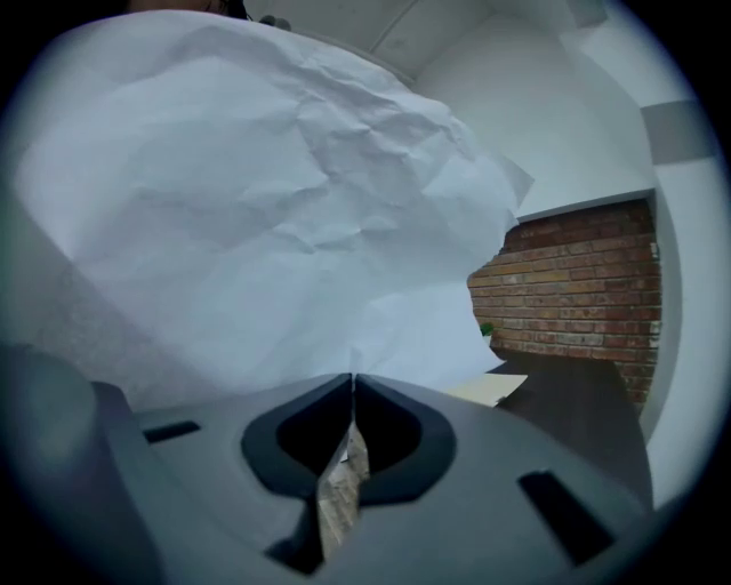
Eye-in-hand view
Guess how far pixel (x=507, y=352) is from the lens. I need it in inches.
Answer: 28.5 inches
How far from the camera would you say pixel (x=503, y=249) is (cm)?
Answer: 79.4 centimeters
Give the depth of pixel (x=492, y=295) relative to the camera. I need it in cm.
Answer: 85.8 centimeters
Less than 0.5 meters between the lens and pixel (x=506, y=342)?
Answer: no
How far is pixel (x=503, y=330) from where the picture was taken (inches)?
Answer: 31.4 inches
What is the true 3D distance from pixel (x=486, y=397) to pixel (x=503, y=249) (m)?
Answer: 0.825 meters
